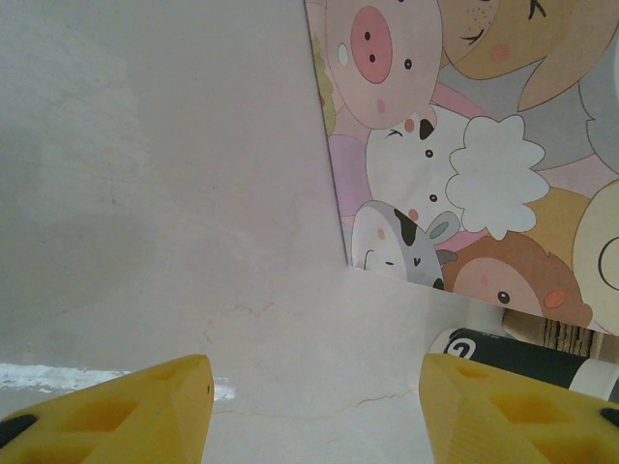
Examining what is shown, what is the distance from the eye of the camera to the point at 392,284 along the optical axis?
0.242 meters

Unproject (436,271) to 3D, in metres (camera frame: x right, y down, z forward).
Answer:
(0.057, 0.018, 0.171)

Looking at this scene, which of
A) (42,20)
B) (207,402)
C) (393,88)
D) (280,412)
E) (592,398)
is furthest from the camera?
(280,412)

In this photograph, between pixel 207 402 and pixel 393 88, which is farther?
pixel 393 88

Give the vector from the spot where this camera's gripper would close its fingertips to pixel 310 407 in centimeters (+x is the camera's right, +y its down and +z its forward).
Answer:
(-0.1, 6.4, 11.8)

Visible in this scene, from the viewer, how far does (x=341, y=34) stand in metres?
0.164

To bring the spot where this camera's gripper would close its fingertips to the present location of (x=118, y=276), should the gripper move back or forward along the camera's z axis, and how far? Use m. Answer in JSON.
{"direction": "forward", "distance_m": 0.044}

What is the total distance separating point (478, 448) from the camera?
63 mm

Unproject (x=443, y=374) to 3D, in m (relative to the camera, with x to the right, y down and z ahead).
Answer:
(0.027, 0.029, 0.078)

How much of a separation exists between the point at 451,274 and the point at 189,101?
12.9 centimetres

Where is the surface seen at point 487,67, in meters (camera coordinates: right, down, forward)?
(0.058, -0.054, 0.123)

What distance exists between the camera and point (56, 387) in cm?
13.0

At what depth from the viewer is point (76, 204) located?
125 mm

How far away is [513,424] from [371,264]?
5.59 inches

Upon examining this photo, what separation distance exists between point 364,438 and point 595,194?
0.206m

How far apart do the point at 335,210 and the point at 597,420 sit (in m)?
0.152

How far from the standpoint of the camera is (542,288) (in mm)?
137

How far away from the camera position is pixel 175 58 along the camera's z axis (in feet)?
0.454

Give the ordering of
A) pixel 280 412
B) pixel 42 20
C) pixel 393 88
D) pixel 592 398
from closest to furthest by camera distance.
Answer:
pixel 592 398, pixel 42 20, pixel 393 88, pixel 280 412

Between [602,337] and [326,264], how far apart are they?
0.240 meters

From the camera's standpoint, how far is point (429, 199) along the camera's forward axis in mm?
160

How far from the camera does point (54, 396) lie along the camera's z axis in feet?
0.426

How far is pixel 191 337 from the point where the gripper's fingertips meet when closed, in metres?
0.084

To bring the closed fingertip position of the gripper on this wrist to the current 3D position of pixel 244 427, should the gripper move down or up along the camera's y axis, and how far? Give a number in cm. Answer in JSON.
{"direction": "down", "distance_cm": 6.1}

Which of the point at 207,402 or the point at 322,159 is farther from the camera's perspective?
the point at 322,159
